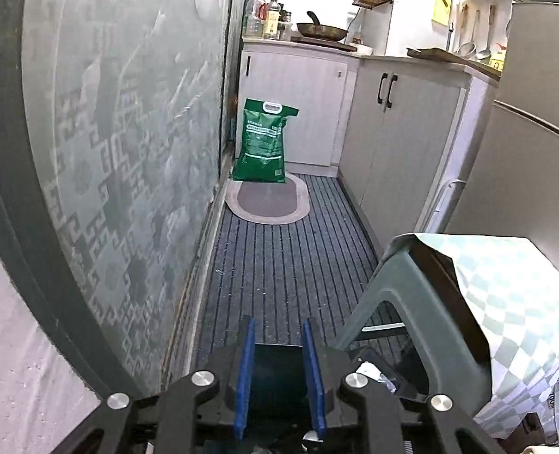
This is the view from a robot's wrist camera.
Estimate the camera's range to point (x=400, y=303).
Answer: Approx. 13.2 inches
How far is point (x=441, y=449) from where the picture was taken?
Answer: Approx. 1.7 inches
How far is point (x=441, y=449) located from point (x=496, y=291)?
Answer: Approx. 13.2 inches
How far off is point (x=406, y=286) from whoever took this picture?
Answer: Approx. 13.2 inches
By what amount is point (x=496, y=291) deeper than point (x=233, y=387)?
Answer: Approx. 8.0 inches
Need to know if point (x=231, y=231) is further from the camera than point (x=88, y=72). (yes/no)
Answer: Yes
How far apart, point to point, are point (x=400, y=303) and point (x=233, y=387)?
Answer: Approx. 12.4 inches
If I drew a straight line from point (x=406, y=286) to point (x=231, y=231), how long would it be?
Answer: Approx. 31.8 inches
